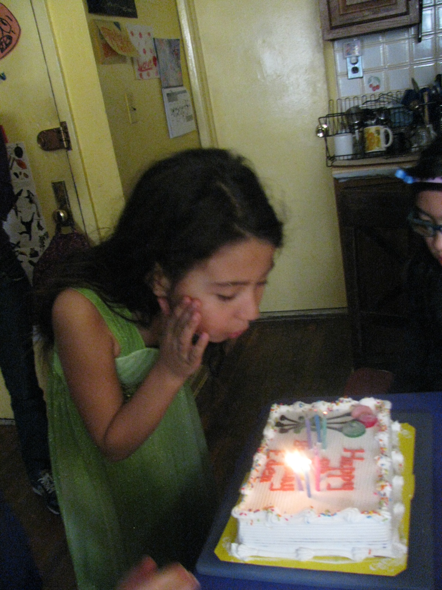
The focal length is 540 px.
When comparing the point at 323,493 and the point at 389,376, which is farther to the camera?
the point at 389,376

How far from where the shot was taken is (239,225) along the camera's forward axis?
2.92ft

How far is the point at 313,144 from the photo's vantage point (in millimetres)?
2920

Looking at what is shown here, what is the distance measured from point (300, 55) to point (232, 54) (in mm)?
362

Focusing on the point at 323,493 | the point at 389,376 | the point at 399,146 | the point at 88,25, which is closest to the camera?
the point at 323,493

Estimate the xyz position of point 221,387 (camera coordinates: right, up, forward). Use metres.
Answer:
(0.00, -0.45, 2.66)

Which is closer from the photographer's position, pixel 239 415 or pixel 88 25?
pixel 88 25

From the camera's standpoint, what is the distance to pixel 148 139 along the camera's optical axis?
2375mm

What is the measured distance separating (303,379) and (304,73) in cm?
158

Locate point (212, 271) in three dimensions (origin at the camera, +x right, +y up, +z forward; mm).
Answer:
(-13, 37, 874)

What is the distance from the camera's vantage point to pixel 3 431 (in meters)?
2.62

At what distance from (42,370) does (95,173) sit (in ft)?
2.72

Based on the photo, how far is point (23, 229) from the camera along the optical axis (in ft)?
7.04

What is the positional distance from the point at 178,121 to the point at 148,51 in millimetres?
372

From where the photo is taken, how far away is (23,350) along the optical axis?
1.94m

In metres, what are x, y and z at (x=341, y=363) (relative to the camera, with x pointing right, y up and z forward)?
(0.60, -0.34, 2.69)

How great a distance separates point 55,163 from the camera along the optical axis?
2.04 m

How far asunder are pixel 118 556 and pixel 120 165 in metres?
1.50

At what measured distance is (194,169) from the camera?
3.00ft

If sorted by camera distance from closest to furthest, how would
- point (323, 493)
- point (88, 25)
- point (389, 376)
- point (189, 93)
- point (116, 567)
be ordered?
point (323, 493) < point (116, 567) < point (389, 376) < point (88, 25) < point (189, 93)

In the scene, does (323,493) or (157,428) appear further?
(157,428)

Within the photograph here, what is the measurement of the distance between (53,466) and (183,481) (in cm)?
27

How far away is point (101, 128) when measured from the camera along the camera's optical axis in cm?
198
